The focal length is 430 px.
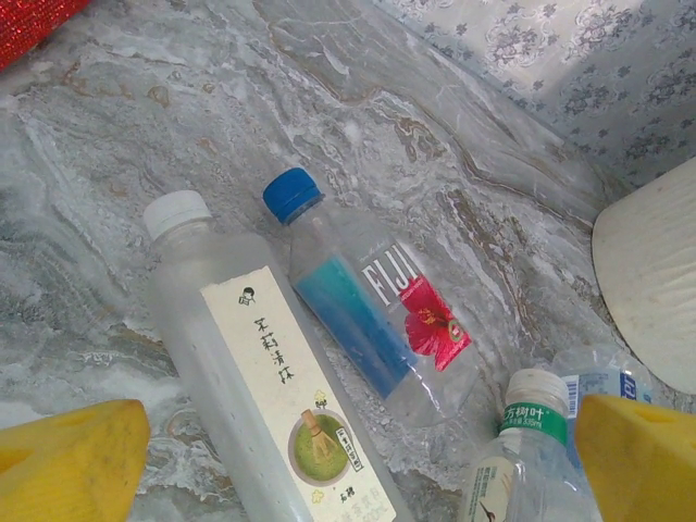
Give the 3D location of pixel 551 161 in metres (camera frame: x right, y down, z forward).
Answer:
(0.222, -0.112, 0.474)

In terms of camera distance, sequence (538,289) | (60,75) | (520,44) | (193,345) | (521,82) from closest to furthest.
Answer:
(193,345), (60,75), (538,289), (520,44), (521,82)

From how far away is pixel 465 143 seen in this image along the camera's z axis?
407 mm

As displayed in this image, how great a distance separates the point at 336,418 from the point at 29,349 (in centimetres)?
14.0

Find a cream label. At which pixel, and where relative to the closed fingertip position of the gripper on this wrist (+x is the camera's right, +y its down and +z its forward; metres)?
[251,381], offset (-0.043, 0.014, 0.081)

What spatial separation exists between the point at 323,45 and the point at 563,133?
349 millimetres

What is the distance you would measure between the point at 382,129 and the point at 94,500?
0.327 meters

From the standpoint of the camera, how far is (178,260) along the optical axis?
7.17 inches

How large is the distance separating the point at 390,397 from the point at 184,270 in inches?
5.18

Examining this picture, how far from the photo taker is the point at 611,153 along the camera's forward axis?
0.558 m

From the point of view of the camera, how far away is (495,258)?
365 millimetres

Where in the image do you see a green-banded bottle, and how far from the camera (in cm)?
[522, 458], 24.7 cm

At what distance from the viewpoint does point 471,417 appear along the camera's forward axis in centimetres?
29.1

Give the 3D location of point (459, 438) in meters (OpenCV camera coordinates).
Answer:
(0.070, 0.117, 0.280)

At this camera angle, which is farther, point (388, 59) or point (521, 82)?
point (521, 82)

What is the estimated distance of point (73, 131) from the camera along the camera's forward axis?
0.233 metres

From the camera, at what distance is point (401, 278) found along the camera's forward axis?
23.8 cm

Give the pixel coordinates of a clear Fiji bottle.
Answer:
(370, 315)

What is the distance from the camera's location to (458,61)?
1.599ft

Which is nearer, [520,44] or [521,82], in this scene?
[520,44]
